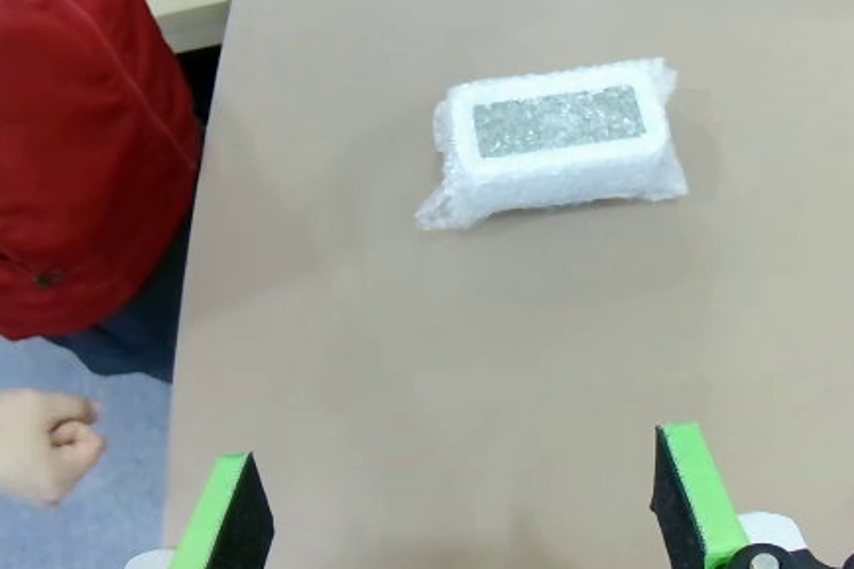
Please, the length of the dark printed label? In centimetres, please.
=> 10.8
